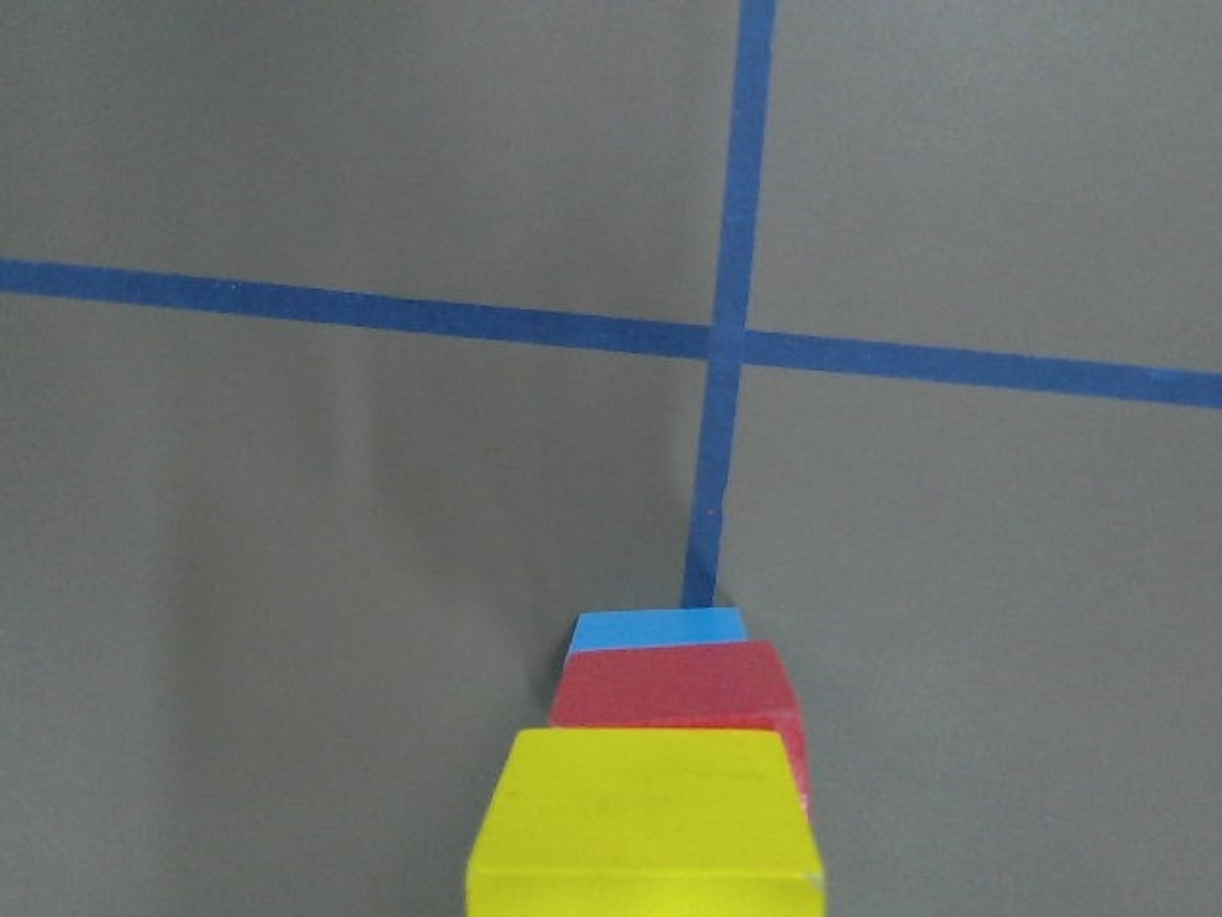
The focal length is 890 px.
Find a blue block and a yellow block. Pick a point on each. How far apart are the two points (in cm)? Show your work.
Blue block: at (669, 625), depth ~ 25.9 cm
Yellow block: at (613, 822), depth ~ 14.4 cm
Difference in the image plane ~ 2.0 cm
Depth difference = 25.9 - 14.4 = 11.5 cm
Total distance = sqrt(difference in the image plane**2 + depth difference**2) = sqrt(2.0**2 + 11.5**2) = 11.7 cm
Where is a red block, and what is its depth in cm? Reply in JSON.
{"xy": [753, 688], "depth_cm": 19.8}
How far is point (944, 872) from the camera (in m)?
0.28
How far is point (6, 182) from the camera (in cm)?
26.4
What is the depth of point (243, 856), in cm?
28.7
